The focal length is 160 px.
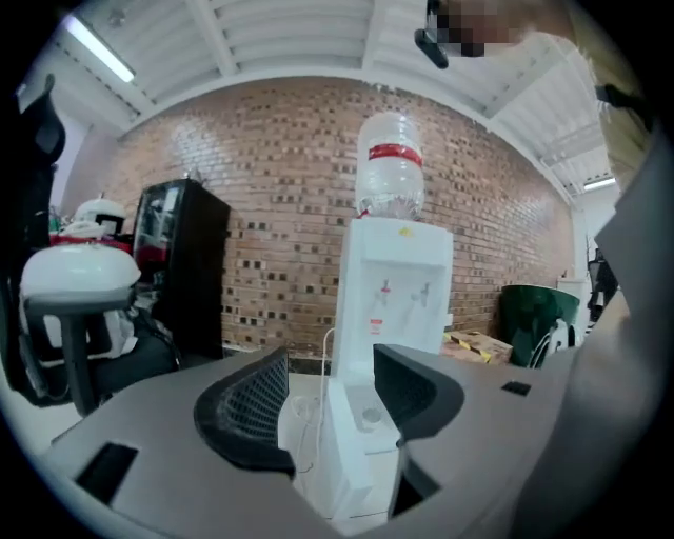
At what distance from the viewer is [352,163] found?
94.7 cm

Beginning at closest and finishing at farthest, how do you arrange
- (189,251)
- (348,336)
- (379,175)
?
(348,336)
(379,175)
(189,251)

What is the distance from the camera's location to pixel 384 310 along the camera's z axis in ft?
1.35

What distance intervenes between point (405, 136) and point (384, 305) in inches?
22.25

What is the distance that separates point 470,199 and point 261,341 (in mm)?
1893

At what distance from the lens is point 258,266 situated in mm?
922

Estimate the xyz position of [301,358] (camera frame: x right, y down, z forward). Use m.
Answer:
(-0.212, 0.593, 0.938)

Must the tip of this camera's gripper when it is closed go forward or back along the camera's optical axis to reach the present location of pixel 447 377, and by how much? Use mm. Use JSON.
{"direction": "back", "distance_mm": 62}

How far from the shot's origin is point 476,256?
1.02 metres

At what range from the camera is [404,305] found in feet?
1.34

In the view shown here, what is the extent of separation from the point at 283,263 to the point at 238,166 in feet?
2.52

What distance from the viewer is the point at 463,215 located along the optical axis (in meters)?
1.00

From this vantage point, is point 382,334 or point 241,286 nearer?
point 382,334

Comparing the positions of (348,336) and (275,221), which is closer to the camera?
(348,336)

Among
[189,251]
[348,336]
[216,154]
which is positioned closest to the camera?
[348,336]

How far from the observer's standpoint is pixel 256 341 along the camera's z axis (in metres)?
0.92

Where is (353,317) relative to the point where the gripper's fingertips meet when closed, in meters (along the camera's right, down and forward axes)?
(0.039, 0.072, 0.274)

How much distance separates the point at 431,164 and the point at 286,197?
1.09 metres

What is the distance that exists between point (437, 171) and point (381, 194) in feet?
3.24

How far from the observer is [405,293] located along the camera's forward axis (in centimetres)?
40.4

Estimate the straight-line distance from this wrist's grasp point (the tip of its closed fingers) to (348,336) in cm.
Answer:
30.2

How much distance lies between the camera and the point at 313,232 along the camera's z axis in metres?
0.94

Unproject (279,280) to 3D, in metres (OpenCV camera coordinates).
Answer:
(-0.332, 0.081, 0.932)

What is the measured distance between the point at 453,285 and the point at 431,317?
852 millimetres

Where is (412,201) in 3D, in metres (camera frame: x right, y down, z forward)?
(0.244, -0.207, 0.450)

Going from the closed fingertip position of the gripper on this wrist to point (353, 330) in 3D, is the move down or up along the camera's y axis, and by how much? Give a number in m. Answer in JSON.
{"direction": "down", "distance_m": 0.106}

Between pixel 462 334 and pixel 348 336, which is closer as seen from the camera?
pixel 348 336
